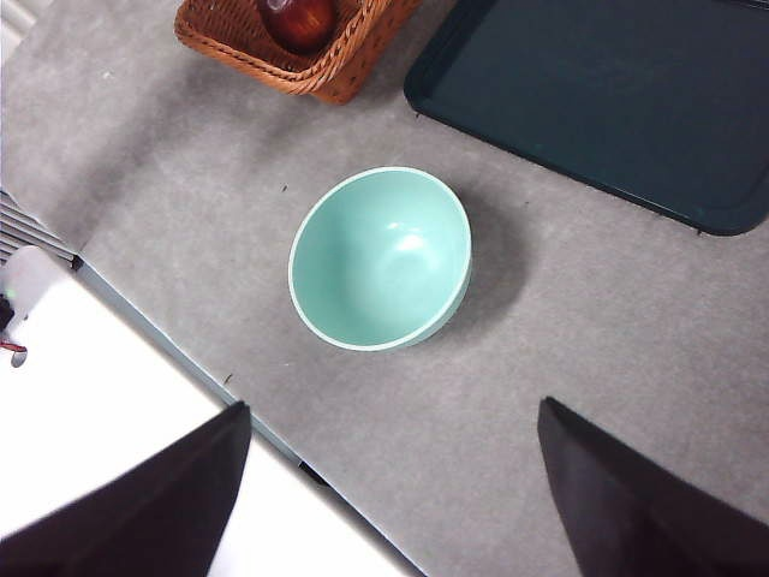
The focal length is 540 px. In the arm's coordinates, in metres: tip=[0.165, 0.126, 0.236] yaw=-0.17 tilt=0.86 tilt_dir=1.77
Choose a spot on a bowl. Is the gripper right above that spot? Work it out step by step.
Bowl: pixel (379, 257)
Spot straight below the gripper: (539, 484)
Offset right in the picture ≈ -0.094 m
Offset up in the picture ≈ 0.151 m
Picture right, in the arm's axes = (cos(yaw), sin(yaw)) = (cos(-0.17), sin(-0.17)) = (0.986, -0.169)
Picture up, in the arm's axes = (-sin(yaw), cos(yaw)) = (0.169, 0.986)
Move = offset right × picture right + offset up × picture up = -0.094 × (0.986, -0.169) + 0.151 × (0.169, 0.986) = (-0.067, 0.165) m
Target = tip + move = (0.165, 0.126) + (-0.067, 0.165) = (0.098, 0.291) m
Length of the move = √((-0.067)² + 0.165²) = 0.178 m
Lined up (within 0.02 m)? 0.178 ≥ 0.02, so no
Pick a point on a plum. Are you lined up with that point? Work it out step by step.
Plum: pixel (298, 19)
Spot straight below the gripper: (539, 484)
Offset right in the picture ≈ -0.149 m
Offset up in the picture ≈ 0.355 m
Picture right, in the arm's axes = (cos(yaw), sin(yaw)) = (cos(-0.17), sin(-0.17)) = (0.986, -0.169)
Picture up, in the arm's axes = (-sin(yaw), cos(yaw)) = (0.169, 0.986)
Move = offset right × picture right + offset up × picture up = -0.149 × (0.986, -0.169) + 0.355 × (0.169, 0.986) = (-0.087, 0.375) m
Target = tip + move = (0.165, 0.126) + (-0.087, 0.375) = (0.078, 0.501) m
Length of the move = √((-0.087)² + 0.375²) = 0.385 m
Lined up (within 0.02 m)? 0.385 ≥ 0.02, so no
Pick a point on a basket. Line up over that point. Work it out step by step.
Basket: pixel (343, 66)
Spot straight below the gripper: (539, 484)
Offset right in the picture ≈ -0.103 m
Offset up in the picture ≈ 0.284 m
Picture right, in the arm's axes = (cos(yaw), sin(yaw)) = (cos(-0.17), sin(-0.17)) = (0.986, -0.169)
Picture up, in the arm's axes = (-sin(yaw), cos(yaw)) = (0.169, 0.986)
Move = offset right × picture right + offset up × picture up = -0.103 × (0.986, -0.169) + 0.284 × (0.169, 0.986) = (-0.054, 0.297) m
Target = tip + move = (0.165, 0.126) + (-0.054, 0.297) = (0.111, 0.423) m
Length of the move = √((-0.054)² + 0.297²) = 0.302 m
Already lined up (within 0.02 m)? 0.302 ≥ 0.02, so no
